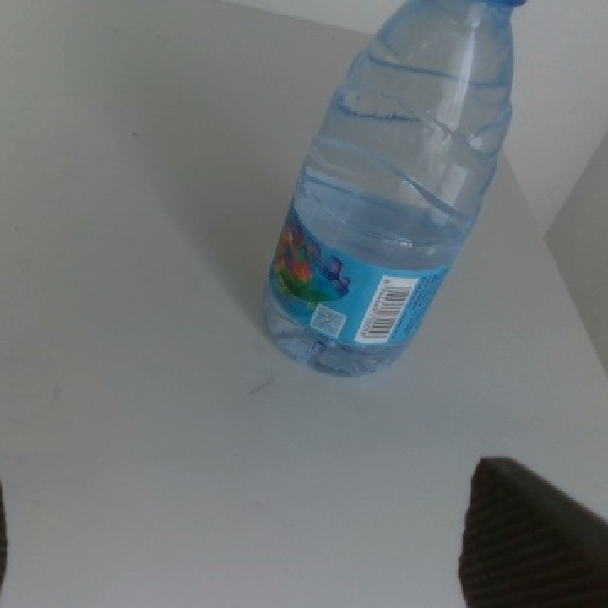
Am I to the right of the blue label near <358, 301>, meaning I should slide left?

No

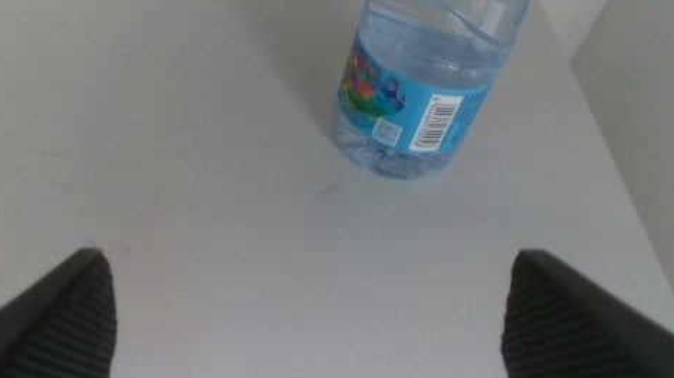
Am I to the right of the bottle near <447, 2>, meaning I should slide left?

No

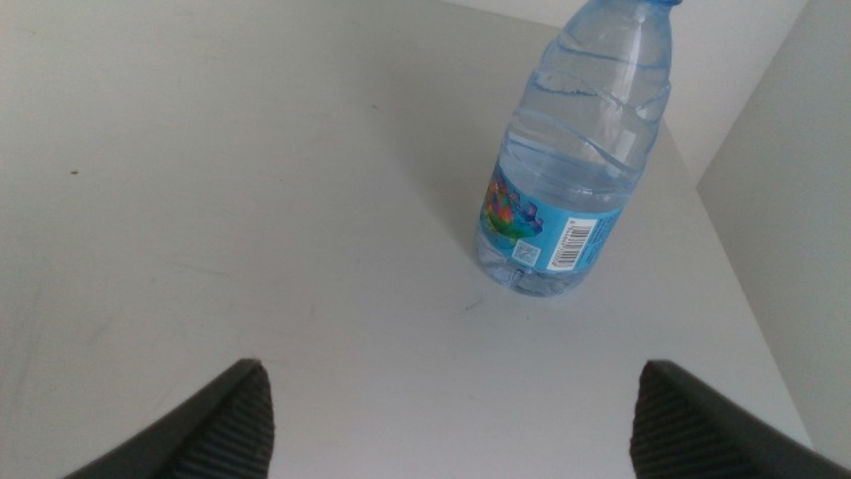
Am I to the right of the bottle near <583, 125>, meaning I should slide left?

No

